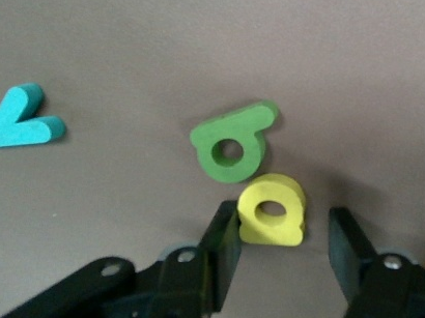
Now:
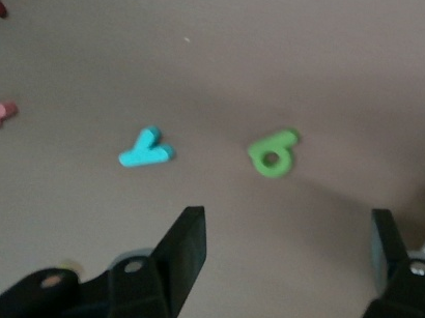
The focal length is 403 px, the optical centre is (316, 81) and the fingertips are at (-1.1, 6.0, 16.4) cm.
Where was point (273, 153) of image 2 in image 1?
[232, 141]
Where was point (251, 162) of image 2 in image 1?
[194, 154]
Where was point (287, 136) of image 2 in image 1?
[260, 113]
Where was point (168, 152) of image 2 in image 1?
[53, 130]
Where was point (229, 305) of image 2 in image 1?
out of view
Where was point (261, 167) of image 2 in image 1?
[211, 164]
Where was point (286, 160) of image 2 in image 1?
[253, 154]
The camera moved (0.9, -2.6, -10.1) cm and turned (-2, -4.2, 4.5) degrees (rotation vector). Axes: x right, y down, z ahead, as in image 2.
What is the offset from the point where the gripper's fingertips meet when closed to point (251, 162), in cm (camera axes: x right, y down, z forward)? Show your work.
Same point in image 1: (194, 154)
Lens distortion: small
Without the rotation = (194, 154) rotated by (2, 4.2, -4.5) degrees = (232, 146)
Disparity in x = 232 - 251 = -19 px
Pixels from centre = 232 - 316 = -84 px
Depth = (focal length * move right - pixels from centre * move ahead) / disparity = (403 * 0.9 - (-84) * (-10.1)) / (-19) = (362.7 - 848.4) / (-19) = -485.7 / (-19) = 25.6 cm
Right of the camera = (x - centre x) * depth / focal length = (251 - 316) * 25.6 / 403 = -4.1 cm
Down from the camera = (y - centre y) * depth / focal length = (162 - 81) * 25.6 / 403 = 5.1 cm
From the fingertips = (right, down, depth) - fingertips = (-4.1, 5.1, 25.6) - (-1.1, 6.0, 16.4) = (-3.0, -0.9, 9.2) cm
If I closed now, would that point be between the fingertips? no
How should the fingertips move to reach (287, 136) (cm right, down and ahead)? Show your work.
Same point in image 1: (260, 113)
Lens distortion: small
Without the rotation = (260, 113) rotated by (2, 4.2, -4.5) degrees = (292, 102)
Disparity in y = 102 - 136 = -34 px
Pixels from centre = 102 - 81 = 21 px
Depth = (focal length * move down - pixels from centre * move ahead) / disparity = (403 * (-2.6) - 21 * (-10.1)) / (-34) = (-1047.8 - (-212.1)) / (-34) = -835.7 / (-34) = 24.6 cm
Right of the camera = (x - centre x) * depth / focal length = (287 - 316) * 24.6 / 403 = -1.8 cm
Down from the camera = (y - centre y) * depth / focal length = (136 - 81) * 24.6 / 403 = 3.4 cm
From the fingertips = (right, down, depth) - fingertips = (-1.8, 3.4, 24.6) - (-1.1, 6.0, 16.4) = (-0.7, -2.6, 8.2) cm
If I closed now, would that point be between the fingertips? no
